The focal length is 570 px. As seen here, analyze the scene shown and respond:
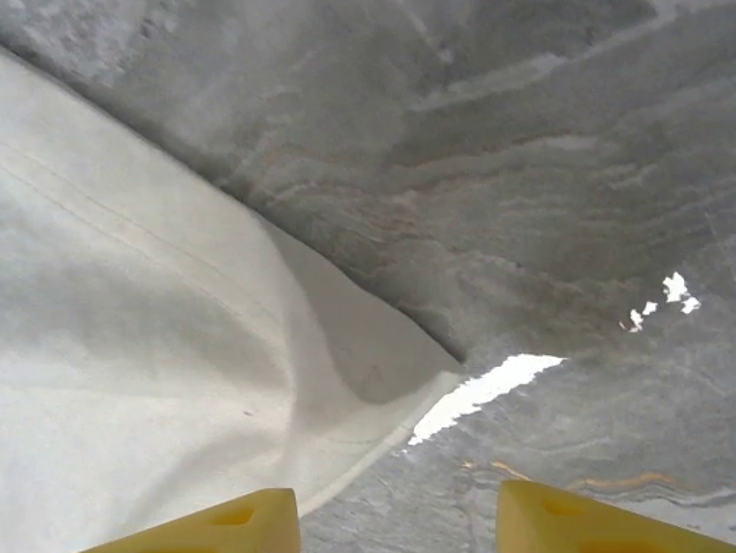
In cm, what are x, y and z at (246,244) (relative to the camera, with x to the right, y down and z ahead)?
(-2.5, -0.6, 11.6)

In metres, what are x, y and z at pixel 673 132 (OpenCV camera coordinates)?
(0.048, -0.023, 0.087)

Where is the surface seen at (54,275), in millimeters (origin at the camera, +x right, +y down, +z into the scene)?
(-74, 0, 136)

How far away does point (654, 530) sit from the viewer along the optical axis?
6.9 centimetres

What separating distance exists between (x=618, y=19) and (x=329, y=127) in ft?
0.16

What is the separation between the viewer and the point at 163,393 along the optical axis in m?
0.14

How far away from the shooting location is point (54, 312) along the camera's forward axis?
0.459 feet

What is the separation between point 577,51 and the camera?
8.6 centimetres

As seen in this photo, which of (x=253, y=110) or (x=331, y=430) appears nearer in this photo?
(x=253, y=110)

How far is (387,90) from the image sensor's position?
96 millimetres

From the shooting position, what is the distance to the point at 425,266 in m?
0.11

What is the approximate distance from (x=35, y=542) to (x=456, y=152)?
18.7cm

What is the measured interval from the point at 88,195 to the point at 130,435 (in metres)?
0.07

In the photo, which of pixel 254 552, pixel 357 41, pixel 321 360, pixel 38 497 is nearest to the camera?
pixel 254 552

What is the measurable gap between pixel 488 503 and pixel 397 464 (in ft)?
0.08

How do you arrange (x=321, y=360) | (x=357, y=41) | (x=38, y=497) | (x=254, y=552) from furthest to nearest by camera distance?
(x=38, y=497), (x=321, y=360), (x=357, y=41), (x=254, y=552)

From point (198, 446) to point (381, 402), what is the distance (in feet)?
0.17

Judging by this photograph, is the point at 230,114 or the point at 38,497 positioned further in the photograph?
the point at 38,497

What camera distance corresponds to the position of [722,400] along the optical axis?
10.2cm

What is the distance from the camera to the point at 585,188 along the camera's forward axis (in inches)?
3.70

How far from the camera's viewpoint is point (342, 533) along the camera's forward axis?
0.484 feet

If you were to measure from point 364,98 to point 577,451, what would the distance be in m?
0.08

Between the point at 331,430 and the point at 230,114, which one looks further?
the point at 331,430
